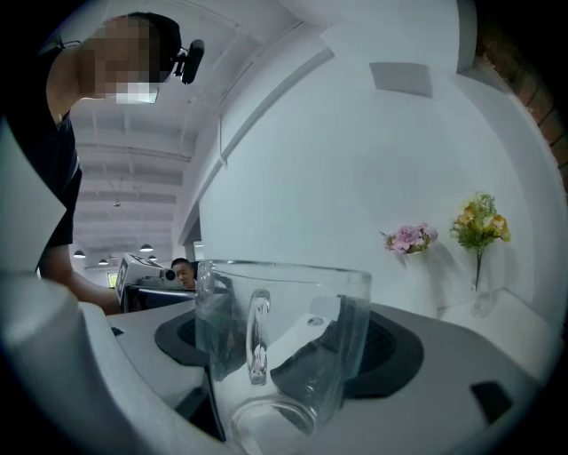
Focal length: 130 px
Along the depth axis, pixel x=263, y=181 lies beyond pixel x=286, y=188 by 128 millimeters.
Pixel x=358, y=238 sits 464 millimeters from the camera.
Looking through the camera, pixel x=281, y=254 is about 722 millimeters away.
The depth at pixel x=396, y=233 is 307 millimeters.
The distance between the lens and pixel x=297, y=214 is 652 millimeters.
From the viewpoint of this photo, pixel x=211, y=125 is 1523 millimeters away.
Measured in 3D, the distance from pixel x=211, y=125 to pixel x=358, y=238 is 2295 millimeters.
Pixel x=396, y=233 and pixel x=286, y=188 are 543 millimeters apart.
